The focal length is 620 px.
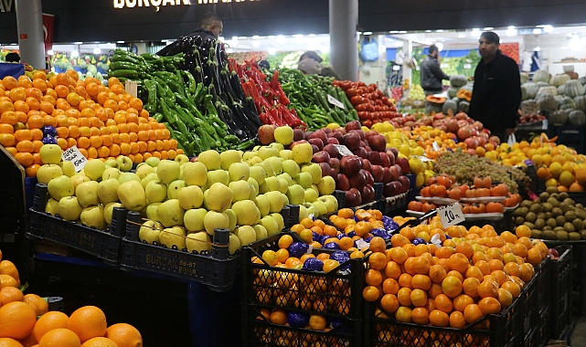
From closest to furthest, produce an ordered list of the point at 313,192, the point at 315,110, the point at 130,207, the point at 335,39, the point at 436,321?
1. the point at 436,321
2. the point at 130,207
3. the point at 313,192
4. the point at 315,110
5. the point at 335,39

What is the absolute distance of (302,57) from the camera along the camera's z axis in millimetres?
10102

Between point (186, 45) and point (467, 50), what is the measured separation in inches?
432

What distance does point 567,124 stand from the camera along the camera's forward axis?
1012cm

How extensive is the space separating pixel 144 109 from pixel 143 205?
216 cm

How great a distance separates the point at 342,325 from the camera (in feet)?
8.63

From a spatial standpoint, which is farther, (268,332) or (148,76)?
(148,76)

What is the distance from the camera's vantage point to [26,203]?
3.73m

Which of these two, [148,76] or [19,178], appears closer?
[19,178]

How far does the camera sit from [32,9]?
37.0 feet

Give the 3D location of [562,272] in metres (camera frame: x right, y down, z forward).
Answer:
(1.56, 0.57, 3.61)

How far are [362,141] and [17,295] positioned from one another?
11.6 feet

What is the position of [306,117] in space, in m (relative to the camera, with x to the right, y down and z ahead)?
(0.15, -0.61, 6.80)

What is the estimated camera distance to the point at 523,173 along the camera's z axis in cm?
580

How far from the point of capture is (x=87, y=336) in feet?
5.64

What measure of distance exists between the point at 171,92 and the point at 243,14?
21.3ft

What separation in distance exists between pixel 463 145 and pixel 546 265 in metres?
3.64

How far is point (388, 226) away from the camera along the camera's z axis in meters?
3.57

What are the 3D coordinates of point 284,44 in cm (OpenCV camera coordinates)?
(-19, -292, 1409)

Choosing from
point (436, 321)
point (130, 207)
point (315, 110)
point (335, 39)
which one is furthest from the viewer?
point (335, 39)

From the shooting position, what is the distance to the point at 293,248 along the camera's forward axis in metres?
3.04

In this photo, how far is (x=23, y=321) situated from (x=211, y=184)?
1.51m

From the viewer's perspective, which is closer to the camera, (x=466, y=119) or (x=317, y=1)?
(x=466, y=119)
